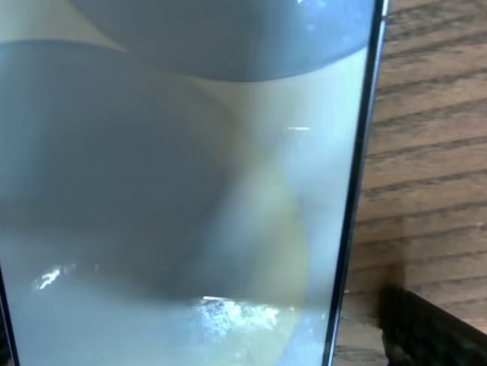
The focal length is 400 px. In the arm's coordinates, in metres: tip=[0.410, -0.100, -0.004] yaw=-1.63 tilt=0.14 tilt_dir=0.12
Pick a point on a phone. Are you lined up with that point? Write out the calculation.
Phone: at (167, 69)
Where the gripper would land: (182, 312)
Offset right in the picture ≈ -0.003 m
Offset up in the picture ≈ 0.057 m
Picture right, in the arm's axes = (cos(yaw), sin(yaw)) = (cos(-1.63), sin(-1.63)) = (-0.059, -0.998)
Picture up, in the arm's axes = (-sin(yaw), cos(yaw)) = (0.998, -0.059)
Move = offset right * picture right + offset up * picture up = -0.003 * (-0.059, -0.998) + 0.057 * (0.998, -0.059) = (0.057, 0.000) m
Target = tip + move = (0.410, -0.100) + (0.057, 0.000) = (0.467, -0.100) m
Distance to move = sqrt(0.057^2 + 0.000^2) = 0.057 m
Lined up (within 0.02 m)? 0.057 >= 0.02, so no
